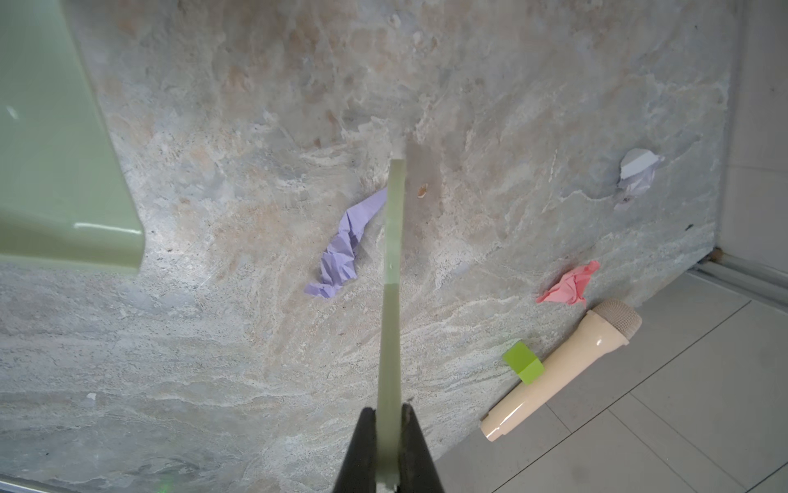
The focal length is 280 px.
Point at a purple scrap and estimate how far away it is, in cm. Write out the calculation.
Position in the image: (341, 252)
Endpoints: (324, 297), (376, 192)
Size in pixels = sqrt((376 - 324)^2 + (297 - 192)^2) = 117 px
Actual size ≈ 9.4 cm
Distance = focal length * actual size / size in pixels = 280 * 9.4 / 117 = 22.5 cm
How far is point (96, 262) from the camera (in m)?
0.180
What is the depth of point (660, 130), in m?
0.265
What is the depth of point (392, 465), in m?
0.072
